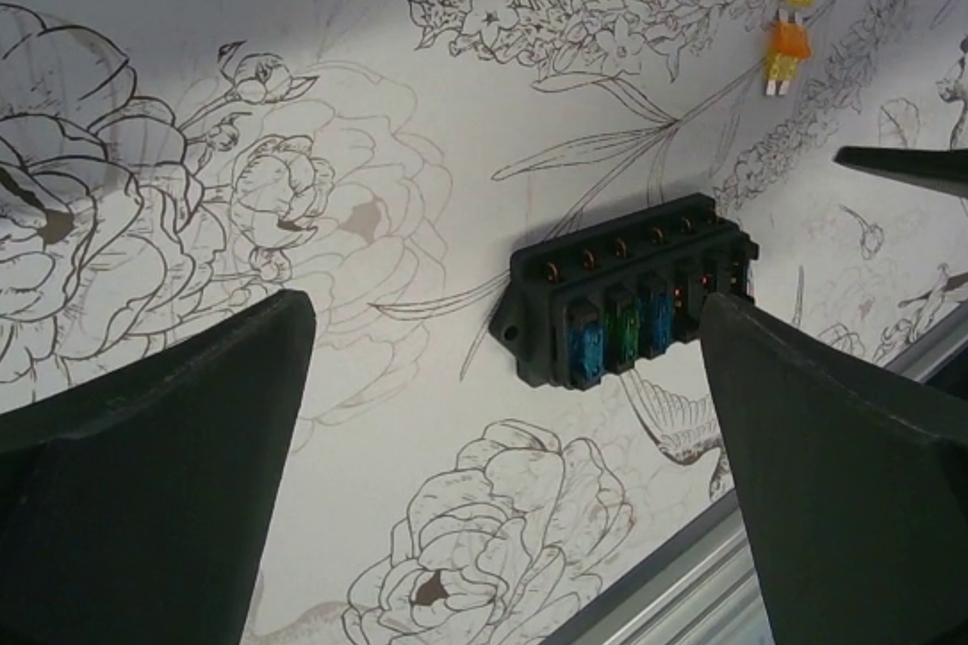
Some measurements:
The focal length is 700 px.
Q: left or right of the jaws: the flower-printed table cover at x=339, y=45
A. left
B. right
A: A.
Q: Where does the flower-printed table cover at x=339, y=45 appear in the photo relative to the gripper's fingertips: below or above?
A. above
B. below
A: A.
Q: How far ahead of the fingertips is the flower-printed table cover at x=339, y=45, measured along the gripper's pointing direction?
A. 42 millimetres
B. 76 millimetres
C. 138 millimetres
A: B.
